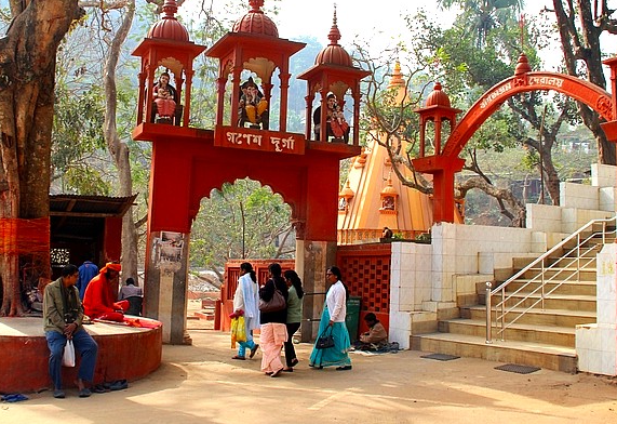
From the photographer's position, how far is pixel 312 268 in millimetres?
13667

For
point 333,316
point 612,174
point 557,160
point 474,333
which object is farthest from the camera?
point 557,160

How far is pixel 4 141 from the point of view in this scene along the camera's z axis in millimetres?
8587

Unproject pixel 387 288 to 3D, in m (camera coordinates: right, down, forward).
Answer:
(1.39, 1.35, 13.00)

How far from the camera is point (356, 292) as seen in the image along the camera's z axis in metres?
13.6

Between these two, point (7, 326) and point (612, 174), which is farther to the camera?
point (612, 174)

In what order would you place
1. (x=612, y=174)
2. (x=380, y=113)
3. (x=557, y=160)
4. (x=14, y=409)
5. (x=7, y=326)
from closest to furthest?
(x=14, y=409) < (x=7, y=326) < (x=612, y=174) < (x=380, y=113) < (x=557, y=160)

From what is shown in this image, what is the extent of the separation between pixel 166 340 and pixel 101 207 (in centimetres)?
409

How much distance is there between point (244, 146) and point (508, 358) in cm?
557

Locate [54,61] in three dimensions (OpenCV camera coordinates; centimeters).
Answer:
(-327, -194, 895)

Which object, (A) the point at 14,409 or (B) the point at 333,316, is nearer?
(A) the point at 14,409

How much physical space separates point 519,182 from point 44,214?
44.8 metres

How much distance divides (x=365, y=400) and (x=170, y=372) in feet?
8.82

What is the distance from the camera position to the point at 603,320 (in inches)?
370

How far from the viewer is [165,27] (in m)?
13.0

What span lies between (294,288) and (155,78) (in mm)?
5522

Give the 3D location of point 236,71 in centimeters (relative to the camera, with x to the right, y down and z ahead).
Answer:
(-132, -255, 1289)

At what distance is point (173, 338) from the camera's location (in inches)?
484

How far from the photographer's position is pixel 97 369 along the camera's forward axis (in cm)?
755

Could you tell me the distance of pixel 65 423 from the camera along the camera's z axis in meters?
5.85

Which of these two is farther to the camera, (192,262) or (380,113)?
(192,262)

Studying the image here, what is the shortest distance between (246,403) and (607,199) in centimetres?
1107

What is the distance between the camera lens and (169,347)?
1171 centimetres
